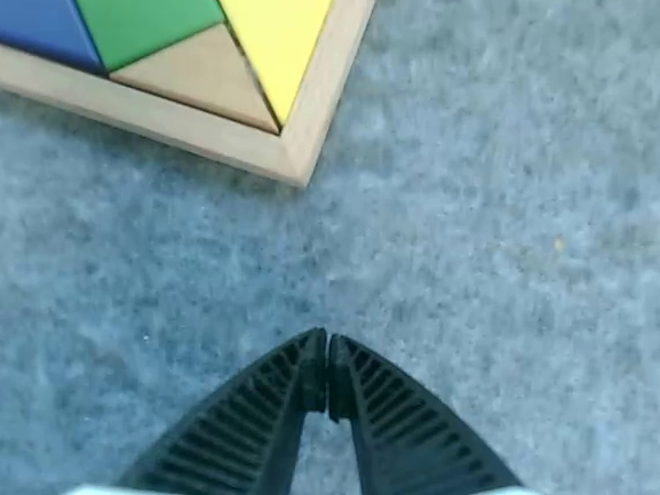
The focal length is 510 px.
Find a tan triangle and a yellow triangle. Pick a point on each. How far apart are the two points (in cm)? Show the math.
Tan triangle: at (201, 71), depth: about 14.2 cm
Yellow triangle: at (275, 10), depth: about 14.3 cm
Offset across the image: about 2.6 cm
Depth offset = 14.3 - 14.2 = 0.1 cm
Total distance = sqrt(offset across the image^2 + depth offset^2) = sqrt(2.6^2 + 0.1^2) = 2.6 cm
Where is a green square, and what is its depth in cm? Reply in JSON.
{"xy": [137, 14], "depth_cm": 14.2}
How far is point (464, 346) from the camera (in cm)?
13.8
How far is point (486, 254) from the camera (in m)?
0.14
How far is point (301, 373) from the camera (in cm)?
11.3
